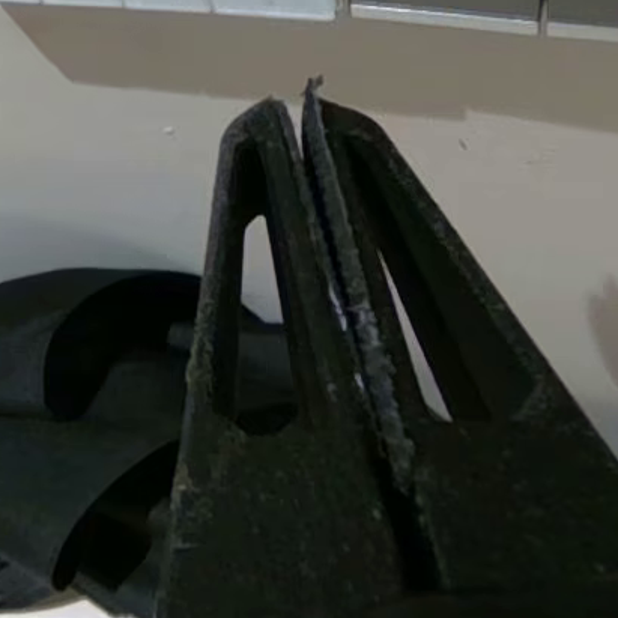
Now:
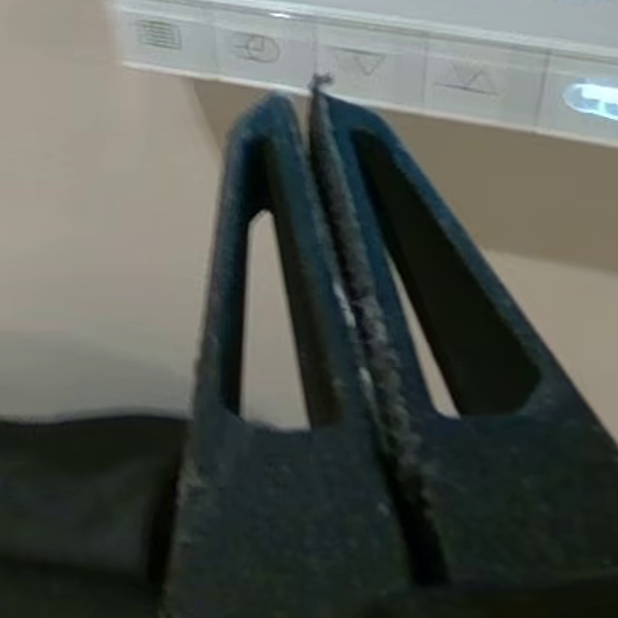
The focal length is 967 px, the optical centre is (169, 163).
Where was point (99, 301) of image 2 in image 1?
[5, 180]
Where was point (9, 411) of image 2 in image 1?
out of view
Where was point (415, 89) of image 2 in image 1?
out of view
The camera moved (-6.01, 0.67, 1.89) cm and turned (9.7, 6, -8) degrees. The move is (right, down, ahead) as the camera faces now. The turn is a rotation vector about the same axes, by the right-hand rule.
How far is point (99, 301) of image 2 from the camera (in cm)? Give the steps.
Match in image 1: (5, 180)
Lens distortion: small
Without the rotation = (5, 180) rotated by (-9.7, -6, 8) degrees = (-117, 316)
Shift in x = -117 - 99 = -216 px
Pixels from centre = -117 - 169 = -286 px
Depth = (focal length × move right - pixels from centre × move ahead) / shift = (967 × (-6.01) - (-286) × 1.89) / (-216) = (-5811.67 - (-540.54)) / (-216) = -5271.13 / (-216) = 24.4 cm
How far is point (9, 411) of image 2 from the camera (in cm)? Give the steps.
Match in image 1: out of view, so can't triangulate
Estimated depth ≈ 30.1 cm
